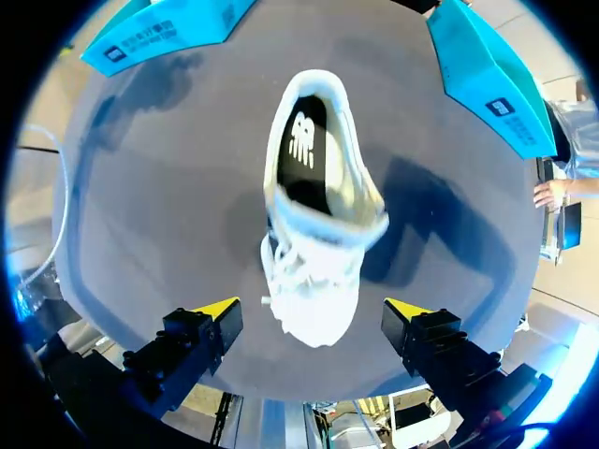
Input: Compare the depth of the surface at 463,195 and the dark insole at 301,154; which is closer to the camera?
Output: The closer one is the dark insole at 301,154.
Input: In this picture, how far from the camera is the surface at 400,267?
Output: Approximately 26.5 cm.
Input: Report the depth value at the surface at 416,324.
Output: Approximately 6.8 cm.
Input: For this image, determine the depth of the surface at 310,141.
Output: Looks like 22.0 cm.
